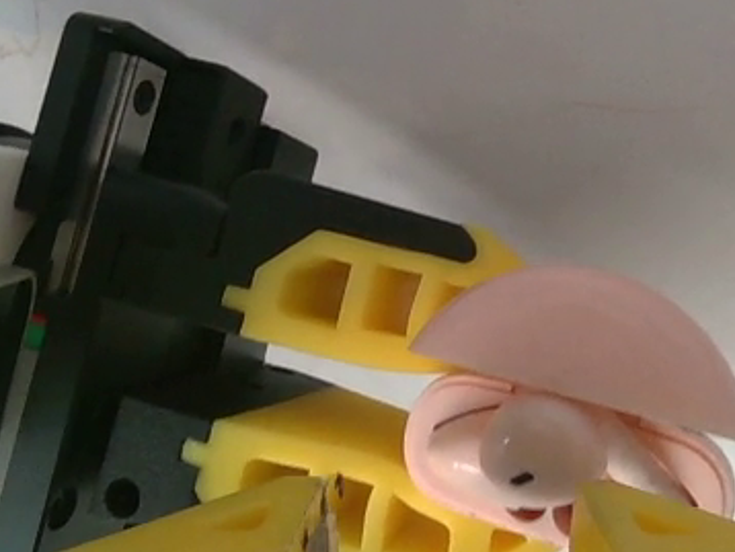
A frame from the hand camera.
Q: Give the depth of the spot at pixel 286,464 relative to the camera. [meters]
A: Its depth is about 0.128 meters.
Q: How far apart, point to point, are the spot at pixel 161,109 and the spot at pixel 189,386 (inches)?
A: Somewhere around 2.0 inches.
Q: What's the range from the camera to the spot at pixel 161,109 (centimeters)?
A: Somewhere near 14.8 centimeters.
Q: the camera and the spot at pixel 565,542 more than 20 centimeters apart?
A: no
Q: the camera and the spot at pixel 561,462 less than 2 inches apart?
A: no
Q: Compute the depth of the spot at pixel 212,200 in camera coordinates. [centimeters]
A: Close to 12.6 centimeters.
